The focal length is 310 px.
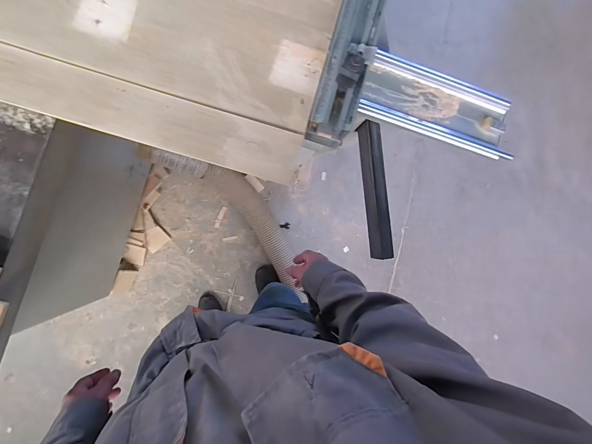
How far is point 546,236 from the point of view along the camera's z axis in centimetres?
153.0

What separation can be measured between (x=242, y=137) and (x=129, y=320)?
1.091 metres

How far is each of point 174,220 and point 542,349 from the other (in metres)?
1.878

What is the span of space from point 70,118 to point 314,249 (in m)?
1.013

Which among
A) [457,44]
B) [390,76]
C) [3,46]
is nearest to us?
[3,46]

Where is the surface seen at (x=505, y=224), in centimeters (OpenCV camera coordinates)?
(102.8, 1.1, 150.3)

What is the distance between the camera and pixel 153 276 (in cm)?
127.3

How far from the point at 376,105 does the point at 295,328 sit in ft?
1.686

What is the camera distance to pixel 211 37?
1.804 ft

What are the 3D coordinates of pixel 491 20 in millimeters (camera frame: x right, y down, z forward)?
(994, -1024, 1554)

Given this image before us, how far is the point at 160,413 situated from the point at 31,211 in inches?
18.38

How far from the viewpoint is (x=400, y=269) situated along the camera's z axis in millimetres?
1430

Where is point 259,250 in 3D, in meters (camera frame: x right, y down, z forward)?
(-0.158, 0.121, 1.315)

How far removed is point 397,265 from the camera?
142.9cm

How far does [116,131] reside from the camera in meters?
0.525

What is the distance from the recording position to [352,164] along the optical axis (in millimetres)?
1369

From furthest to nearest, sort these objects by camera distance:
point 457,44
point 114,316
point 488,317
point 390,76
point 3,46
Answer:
1. point 457,44
2. point 488,317
3. point 114,316
4. point 390,76
5. point 3,46

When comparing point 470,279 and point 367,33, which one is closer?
point 367,33

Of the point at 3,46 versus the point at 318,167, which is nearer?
the point at 3,46

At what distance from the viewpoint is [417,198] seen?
1448 mm

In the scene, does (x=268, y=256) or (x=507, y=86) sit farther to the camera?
(x=507, y=86)

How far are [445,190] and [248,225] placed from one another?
3.076ft

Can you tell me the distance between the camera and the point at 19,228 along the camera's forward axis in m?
0.514
